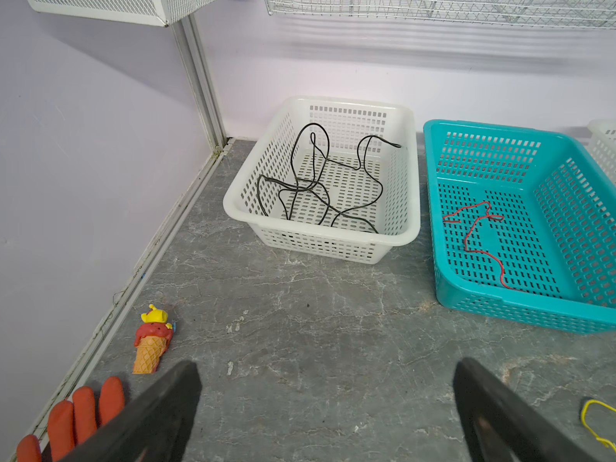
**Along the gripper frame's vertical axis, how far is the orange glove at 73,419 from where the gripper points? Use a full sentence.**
The up/down move of the end effector in its own frame that lines it up with the orange glove at 73,419 is 20.5 cm down.

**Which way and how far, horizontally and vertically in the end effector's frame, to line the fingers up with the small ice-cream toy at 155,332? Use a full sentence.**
The sideways and vertical offset from the gripper's axis to the small ice-cream toy at 155,332 is 19.7 cm left and 15.8 cm down.

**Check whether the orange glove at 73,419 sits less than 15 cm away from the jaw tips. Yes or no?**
no

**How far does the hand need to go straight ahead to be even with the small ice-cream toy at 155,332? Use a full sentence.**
The forward distance from the fingertips along the approach axis to the small ice-cream toy at 155,332 is 16.9 cm.

